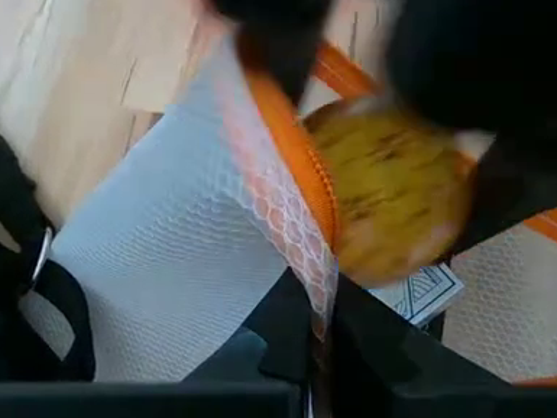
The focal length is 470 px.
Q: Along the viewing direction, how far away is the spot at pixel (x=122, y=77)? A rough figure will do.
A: 0.30 m
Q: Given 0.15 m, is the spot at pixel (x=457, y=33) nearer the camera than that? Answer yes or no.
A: Yes
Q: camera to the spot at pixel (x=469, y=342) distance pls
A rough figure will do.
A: 0.22 m
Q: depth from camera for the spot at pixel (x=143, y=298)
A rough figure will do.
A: 0.24 m
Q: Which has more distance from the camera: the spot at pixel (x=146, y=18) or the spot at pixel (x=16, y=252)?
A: The spot at pixel (x=146, y=18)
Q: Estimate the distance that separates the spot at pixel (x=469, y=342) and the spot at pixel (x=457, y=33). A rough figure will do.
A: 0.19 m
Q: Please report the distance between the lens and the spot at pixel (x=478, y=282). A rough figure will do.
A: 0.23 m
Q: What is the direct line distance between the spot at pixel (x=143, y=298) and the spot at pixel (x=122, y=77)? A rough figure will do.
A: 0.15 m
